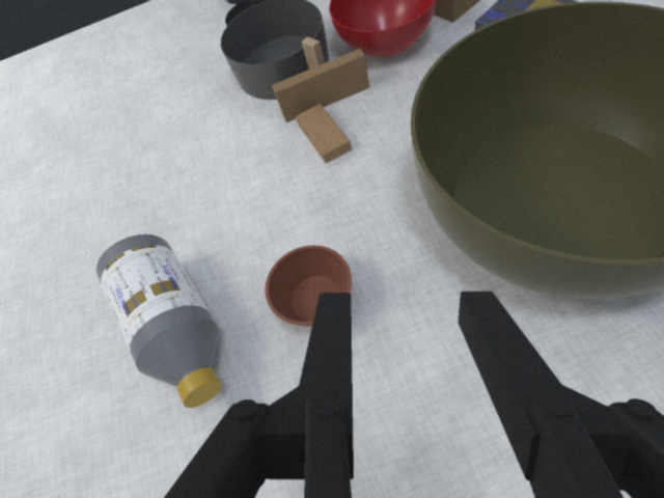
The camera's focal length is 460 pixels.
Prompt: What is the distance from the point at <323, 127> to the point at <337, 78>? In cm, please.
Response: 6.0

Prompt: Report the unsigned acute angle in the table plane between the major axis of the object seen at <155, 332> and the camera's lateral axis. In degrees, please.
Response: 55

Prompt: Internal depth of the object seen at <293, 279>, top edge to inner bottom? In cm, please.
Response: 2.9

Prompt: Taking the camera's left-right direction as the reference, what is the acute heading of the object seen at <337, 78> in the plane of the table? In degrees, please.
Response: 21

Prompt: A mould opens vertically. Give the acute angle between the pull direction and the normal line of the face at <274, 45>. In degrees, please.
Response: 2

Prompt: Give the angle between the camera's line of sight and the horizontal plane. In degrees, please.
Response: 57

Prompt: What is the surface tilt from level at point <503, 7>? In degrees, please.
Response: 0

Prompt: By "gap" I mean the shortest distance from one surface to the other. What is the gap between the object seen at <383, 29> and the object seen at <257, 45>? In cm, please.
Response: 1.0

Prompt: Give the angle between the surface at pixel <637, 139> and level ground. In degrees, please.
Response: 51

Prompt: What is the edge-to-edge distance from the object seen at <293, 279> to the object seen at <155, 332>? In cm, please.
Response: 4.5

